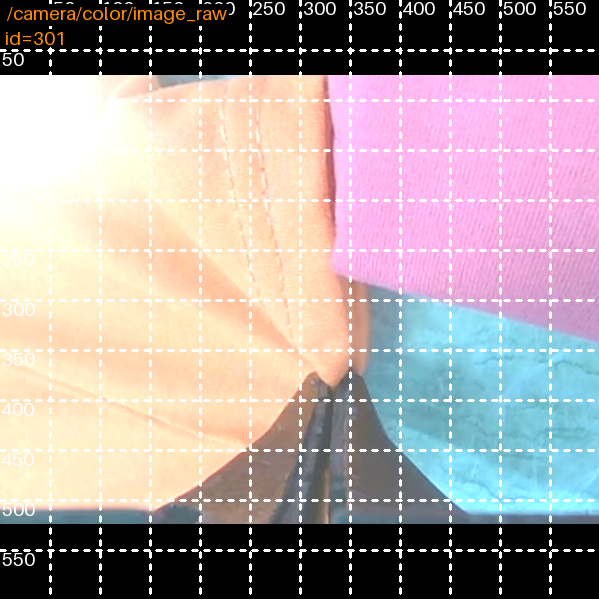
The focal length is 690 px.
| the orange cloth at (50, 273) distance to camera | 17.1 cm |
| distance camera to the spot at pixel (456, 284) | 10.4 cm |
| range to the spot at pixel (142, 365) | 16.9 cm |
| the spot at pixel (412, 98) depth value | 9.3 cm |
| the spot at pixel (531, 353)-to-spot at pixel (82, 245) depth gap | 2.3 cm |
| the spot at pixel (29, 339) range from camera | 18.1 cm |
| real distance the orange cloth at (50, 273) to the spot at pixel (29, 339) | 2.1 cm |
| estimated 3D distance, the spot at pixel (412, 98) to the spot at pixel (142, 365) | 10.3 cm |
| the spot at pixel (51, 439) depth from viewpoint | 20.1 cm |
